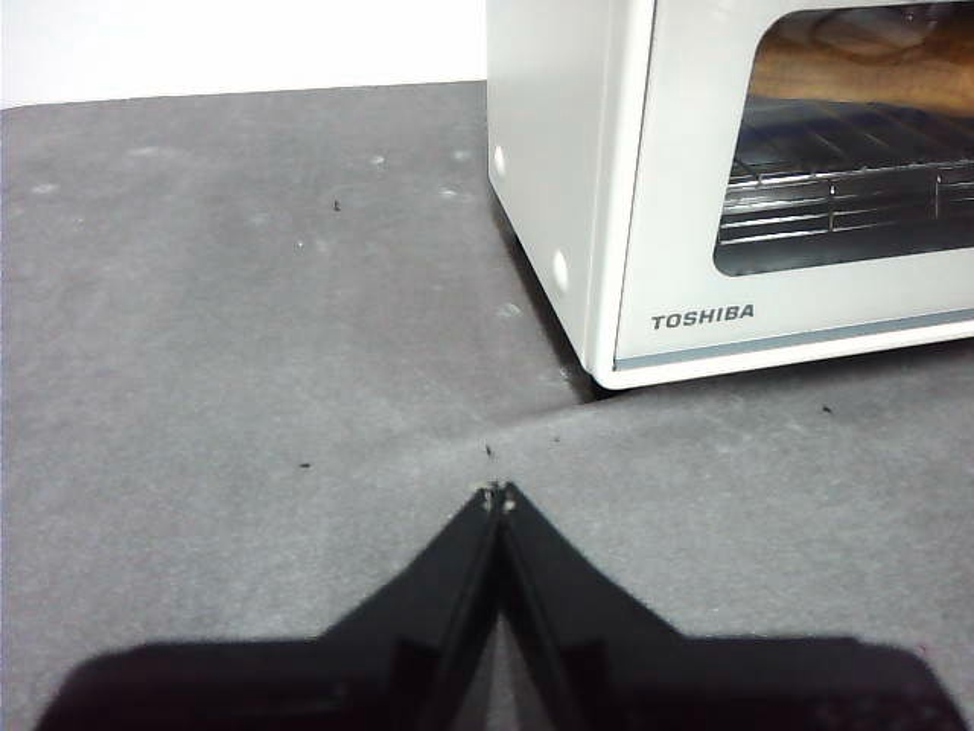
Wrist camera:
1. Relative move from jaws to the oven at pixel (x=609, y=183)?
Right 1.4in / up 1.9in / forward 4.8in
